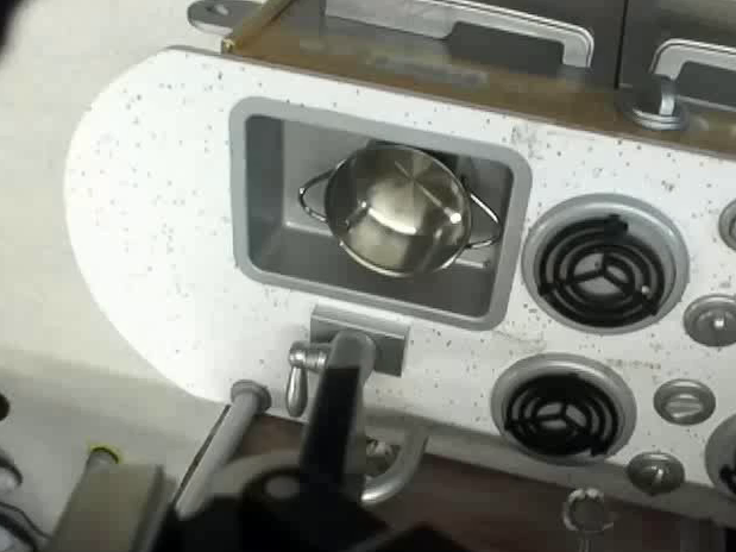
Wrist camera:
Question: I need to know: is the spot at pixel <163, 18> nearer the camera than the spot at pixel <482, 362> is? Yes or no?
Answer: No.

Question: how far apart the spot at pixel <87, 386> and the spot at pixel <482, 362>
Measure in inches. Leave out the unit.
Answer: 54.2

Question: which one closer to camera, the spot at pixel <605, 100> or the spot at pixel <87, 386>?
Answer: spot at pixel <605, 100>

